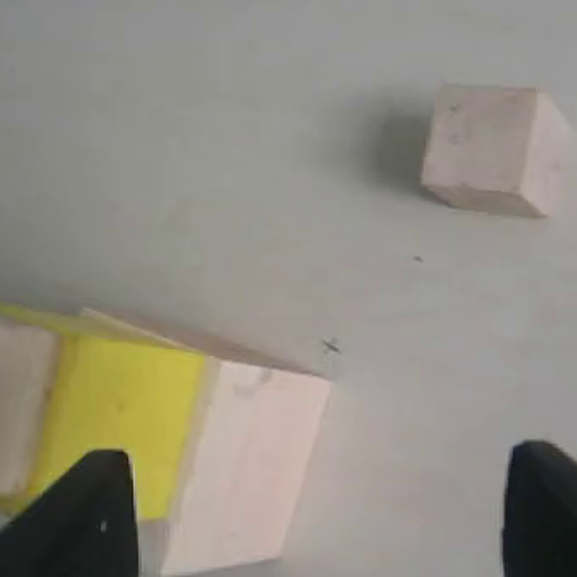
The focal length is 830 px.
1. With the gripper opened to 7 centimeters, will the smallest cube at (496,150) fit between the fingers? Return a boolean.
true
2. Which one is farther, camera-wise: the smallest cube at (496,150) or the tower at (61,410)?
The smallest cube is further.
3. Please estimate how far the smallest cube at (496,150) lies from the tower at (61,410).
The distance is about 17.3 centimeters.
